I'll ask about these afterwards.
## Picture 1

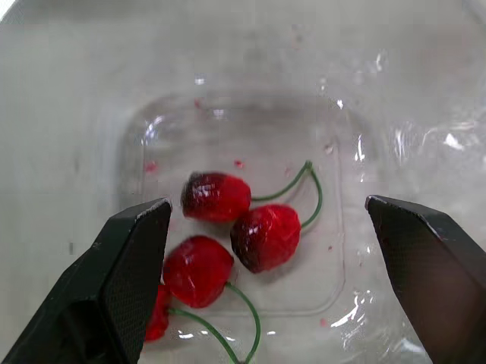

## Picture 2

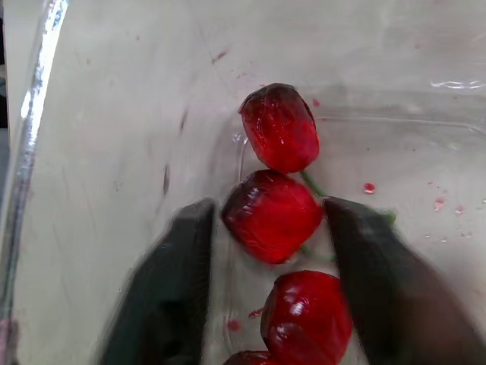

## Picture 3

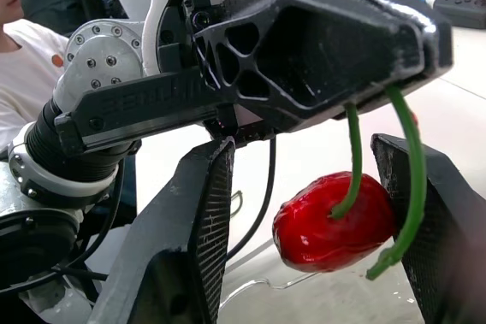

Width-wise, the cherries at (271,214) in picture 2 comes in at 28 millimeters.
